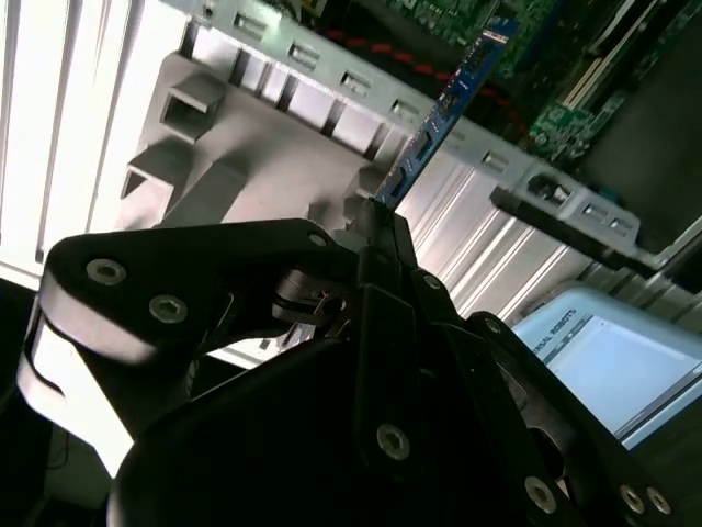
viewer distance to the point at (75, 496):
76in.
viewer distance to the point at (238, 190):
14in.
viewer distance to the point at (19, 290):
54in.
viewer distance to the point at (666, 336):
16in.
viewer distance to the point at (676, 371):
18in.
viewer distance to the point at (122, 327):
3in.
